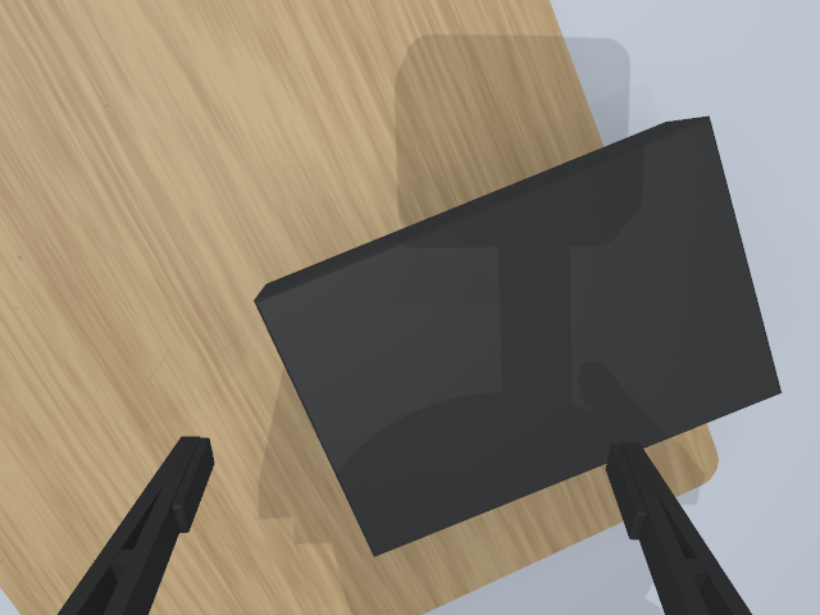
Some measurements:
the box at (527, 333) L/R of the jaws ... right
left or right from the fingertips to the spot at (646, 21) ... right
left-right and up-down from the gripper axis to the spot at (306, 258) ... 30 mm left, 1 mm up
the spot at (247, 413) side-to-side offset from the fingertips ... 48 mm left
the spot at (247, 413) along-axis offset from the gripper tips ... 59 mm
